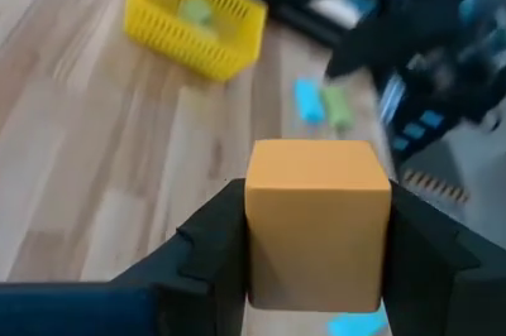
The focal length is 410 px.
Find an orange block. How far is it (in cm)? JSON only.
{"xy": [315, 183], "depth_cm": 8.6}
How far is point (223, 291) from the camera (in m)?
0.071
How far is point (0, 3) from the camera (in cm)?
37.8
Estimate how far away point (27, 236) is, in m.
0.285
